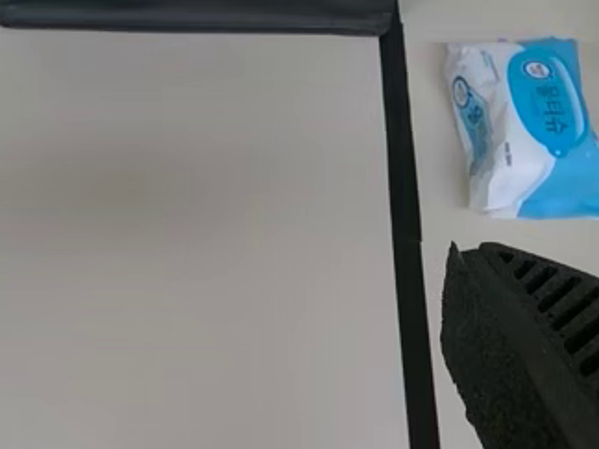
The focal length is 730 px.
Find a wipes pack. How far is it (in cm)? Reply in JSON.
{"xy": [538, 163], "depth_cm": 43.8}
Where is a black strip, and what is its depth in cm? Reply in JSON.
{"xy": [396, 89], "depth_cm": 52.3}
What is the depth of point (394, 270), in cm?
46.4
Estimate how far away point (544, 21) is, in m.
0.55
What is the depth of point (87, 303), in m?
0.45
